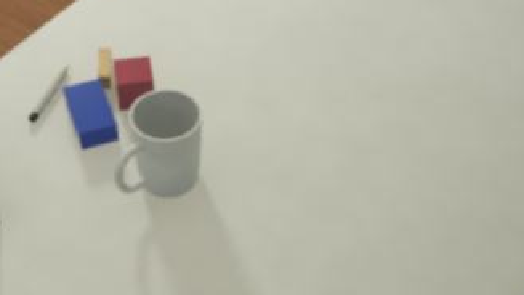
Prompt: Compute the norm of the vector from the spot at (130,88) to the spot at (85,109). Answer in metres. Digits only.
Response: 0.061

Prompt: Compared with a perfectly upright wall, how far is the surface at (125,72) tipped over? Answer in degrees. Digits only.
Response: 90

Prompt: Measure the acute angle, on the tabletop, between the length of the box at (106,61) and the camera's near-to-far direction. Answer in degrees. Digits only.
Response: 7

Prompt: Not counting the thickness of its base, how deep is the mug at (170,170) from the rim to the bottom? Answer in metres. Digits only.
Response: 0.099

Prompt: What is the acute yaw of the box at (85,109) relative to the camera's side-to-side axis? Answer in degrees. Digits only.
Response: 69

